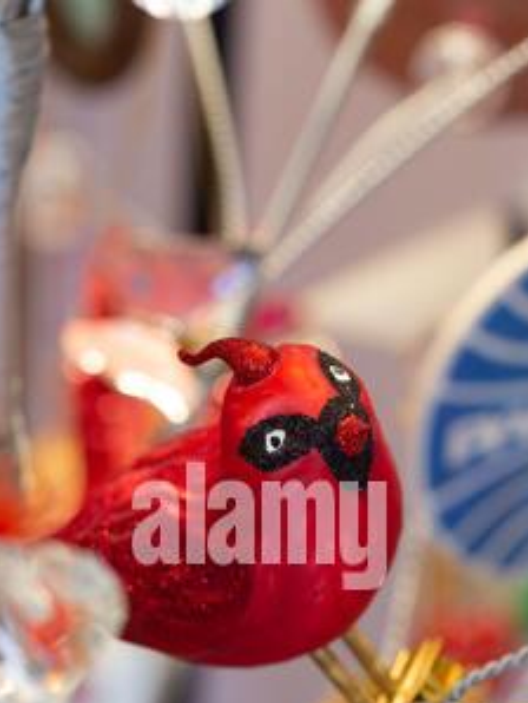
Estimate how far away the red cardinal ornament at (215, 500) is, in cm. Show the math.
Opposite edges: (61, 530), (402, 527)
Physical size ≈ 8.4 cm
Size in pixels = √((402 - 61)² + (530 - 527)²) = 341 px
Focal length ≈ 1860 px
Depth = focal length · physical size / size in pixels = 1860 · 8.4 / 341 = 45.8 cm
